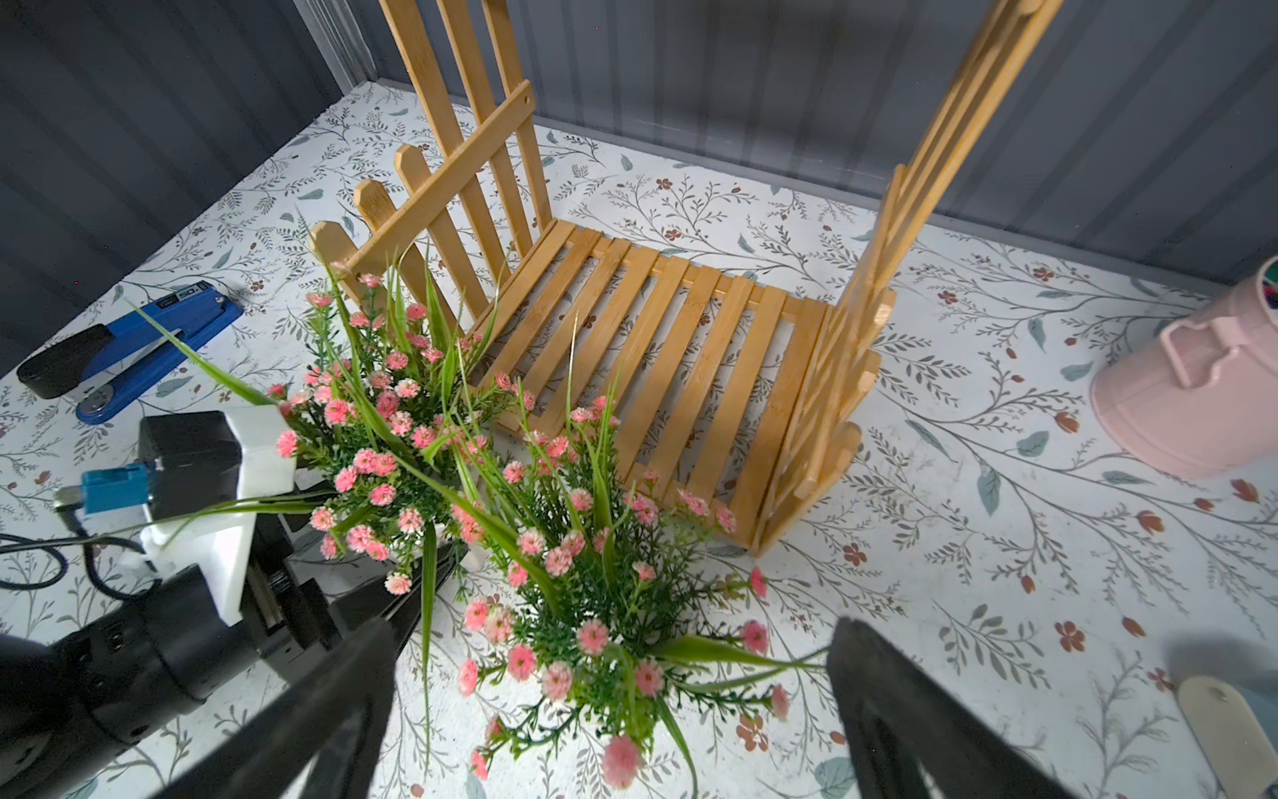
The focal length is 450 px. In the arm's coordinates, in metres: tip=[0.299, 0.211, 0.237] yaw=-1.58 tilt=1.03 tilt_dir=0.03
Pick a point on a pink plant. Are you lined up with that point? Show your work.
Pink plant: at (592, 636)
Going straight down, the gripper lands at: (636, 668)
Error right in the picture: about -0.014 m
Error up in the picture: about 0.008 m
Picture right, in the arm's axes = (cos(yaw), sin(yaw)) = (cos(-1.58), sin(-1.58)) = (-0.009, -1.000)
Picture up, in the arm's axes = (-sin(yaw), cos(yaw)) = (1.000, -0.009)
Move = error right * picture right + error up * picture up = -0.014 * (-0.009, -1.000) + 0.008 * (1.000, -0.009) = (0.008, 0.014) m
Target = tip + move = (0.299, 0.211) + (0.008, 0.014) = (0.307, 0.225) m
Length of the move = sqrt(0.008^2 + 0.014^2) = 0.016 m
Lined up (within 0.02 m)? 0.016 < 0.02, so yes
